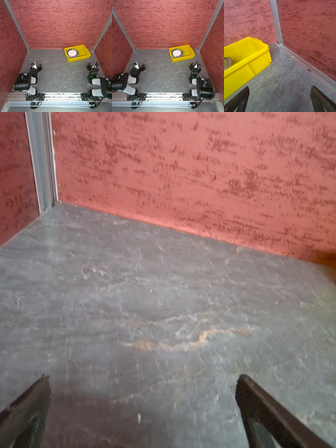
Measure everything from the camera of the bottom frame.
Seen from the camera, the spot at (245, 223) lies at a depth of nineteen inches.
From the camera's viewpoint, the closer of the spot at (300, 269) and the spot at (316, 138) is the spot at (316, 138).
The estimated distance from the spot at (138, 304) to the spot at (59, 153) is fifteen inches.
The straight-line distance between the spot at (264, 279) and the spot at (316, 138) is ten inches.
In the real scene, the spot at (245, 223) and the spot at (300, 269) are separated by six inches, point to point.
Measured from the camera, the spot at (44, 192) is sixteen inches away.
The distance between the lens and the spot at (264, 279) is fifteen inches.
